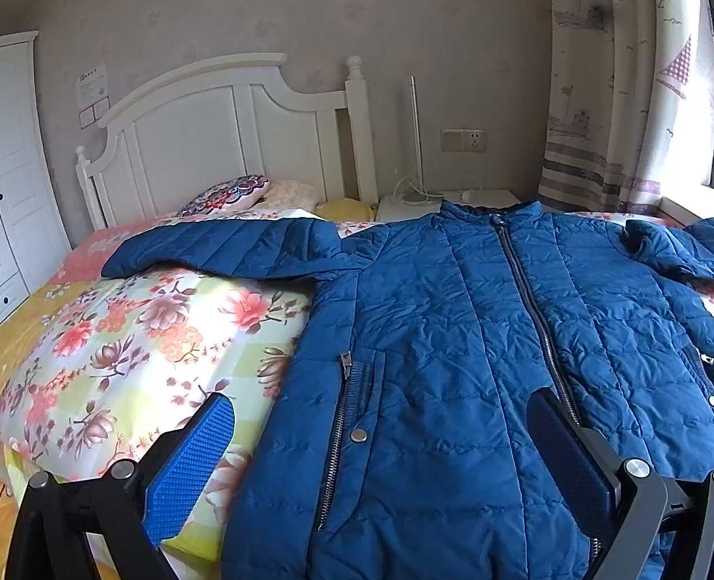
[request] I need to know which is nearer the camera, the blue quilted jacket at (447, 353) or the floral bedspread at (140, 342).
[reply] the blue quilted jacket
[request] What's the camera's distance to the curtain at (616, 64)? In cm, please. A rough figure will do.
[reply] 56 centimeters
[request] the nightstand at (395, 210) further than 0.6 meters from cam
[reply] yes
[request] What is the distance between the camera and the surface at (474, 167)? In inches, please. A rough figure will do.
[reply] 49 inches
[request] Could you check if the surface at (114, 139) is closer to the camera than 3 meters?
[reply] yes
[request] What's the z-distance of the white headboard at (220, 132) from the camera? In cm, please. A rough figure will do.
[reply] 126 centimeters
